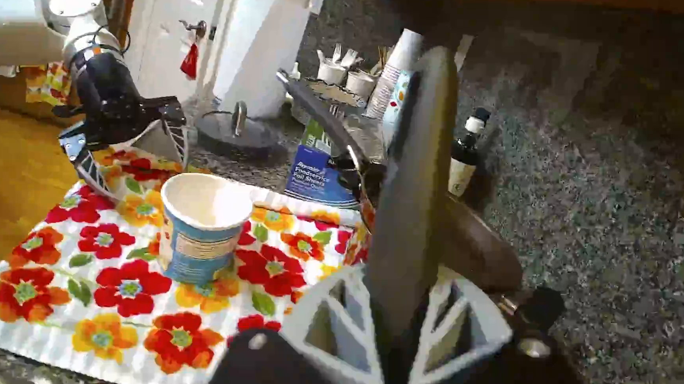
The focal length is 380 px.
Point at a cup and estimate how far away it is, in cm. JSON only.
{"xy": [205, 207], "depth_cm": 38.8}
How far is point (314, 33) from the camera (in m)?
1.395
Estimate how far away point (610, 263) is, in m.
0.440
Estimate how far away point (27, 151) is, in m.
1.719
